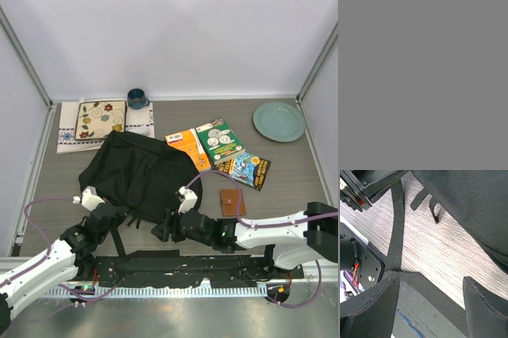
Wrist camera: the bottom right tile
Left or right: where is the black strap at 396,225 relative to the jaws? Left.
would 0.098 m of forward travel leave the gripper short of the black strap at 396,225 Yes.
